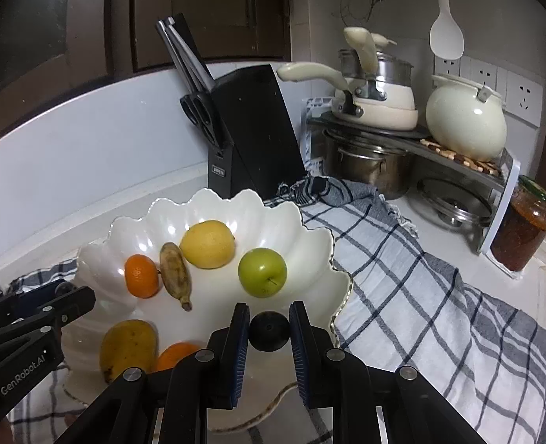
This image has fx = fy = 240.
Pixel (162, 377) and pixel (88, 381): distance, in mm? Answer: about 136 millimeters
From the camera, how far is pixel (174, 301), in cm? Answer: about 23.5 centimeters
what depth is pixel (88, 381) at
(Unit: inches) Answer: about 4.5 inches
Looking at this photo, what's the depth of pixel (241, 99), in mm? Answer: about 302 millimeters
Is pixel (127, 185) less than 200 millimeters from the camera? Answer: nope
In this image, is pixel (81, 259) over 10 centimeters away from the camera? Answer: yep
